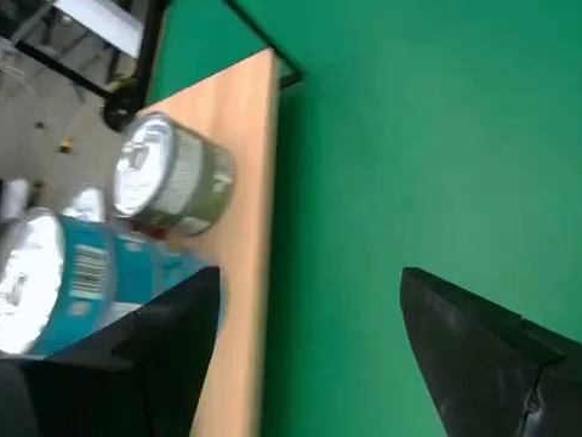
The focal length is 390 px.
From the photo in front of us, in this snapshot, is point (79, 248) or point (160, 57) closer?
point (79, 248)

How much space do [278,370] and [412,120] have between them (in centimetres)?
21.1

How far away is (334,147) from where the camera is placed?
0.324 m

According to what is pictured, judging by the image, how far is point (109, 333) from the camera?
0.066 metres

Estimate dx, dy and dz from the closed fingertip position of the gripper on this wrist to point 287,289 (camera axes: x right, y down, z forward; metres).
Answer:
(-0.007, 0.036, 0.203)

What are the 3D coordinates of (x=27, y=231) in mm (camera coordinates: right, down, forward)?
(-164, 8, 233)

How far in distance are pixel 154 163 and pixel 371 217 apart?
161 millimetres

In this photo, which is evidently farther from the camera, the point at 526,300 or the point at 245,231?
the point at 245,231

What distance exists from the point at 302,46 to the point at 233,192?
6.62 inches

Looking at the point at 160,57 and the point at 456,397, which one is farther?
the point at 160,57

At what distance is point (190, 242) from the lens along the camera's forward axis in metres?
0.325

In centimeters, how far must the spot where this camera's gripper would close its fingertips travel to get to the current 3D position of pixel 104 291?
15.0

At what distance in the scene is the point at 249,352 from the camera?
263 millimetres

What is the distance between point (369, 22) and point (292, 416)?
322 mm

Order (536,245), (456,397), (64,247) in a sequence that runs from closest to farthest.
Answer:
1. (456,397)
2. (64,247)
3. (536,245)

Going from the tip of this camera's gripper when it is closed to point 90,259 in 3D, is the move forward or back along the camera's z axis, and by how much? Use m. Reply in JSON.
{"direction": "forward", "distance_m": 0.099}

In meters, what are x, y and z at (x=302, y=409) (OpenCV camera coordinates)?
(0.008, 0.135, 0.276)

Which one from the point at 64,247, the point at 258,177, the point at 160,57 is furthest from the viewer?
the point at 160,57

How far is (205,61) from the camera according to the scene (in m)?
0.464

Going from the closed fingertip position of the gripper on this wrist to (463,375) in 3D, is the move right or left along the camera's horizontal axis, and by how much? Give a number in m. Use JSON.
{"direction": "right", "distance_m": 0.031}

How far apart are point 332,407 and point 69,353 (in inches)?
9.45

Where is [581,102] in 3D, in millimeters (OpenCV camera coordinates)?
(166, -66, 232)

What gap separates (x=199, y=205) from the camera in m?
0.294

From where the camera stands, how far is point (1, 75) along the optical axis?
3602mm

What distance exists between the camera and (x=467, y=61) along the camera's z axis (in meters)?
0.278

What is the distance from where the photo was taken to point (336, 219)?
30.4cm

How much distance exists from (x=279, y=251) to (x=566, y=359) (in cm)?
26.8
